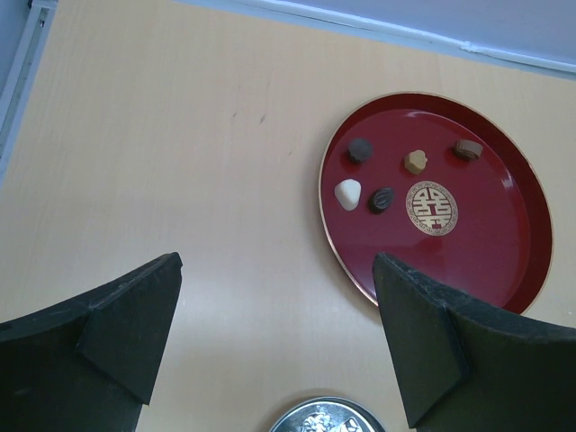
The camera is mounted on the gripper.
With 12 o'clock as straight ahead, which is closer to the direction of the red plate seen at [495, 256] for a viewer in front of the camera looking back at it: 9 o'clock or 3 o'clock?
9 o'clock
Would cropping away the left half of this picture keep the red plate seen at [495, 256] in view?
yes
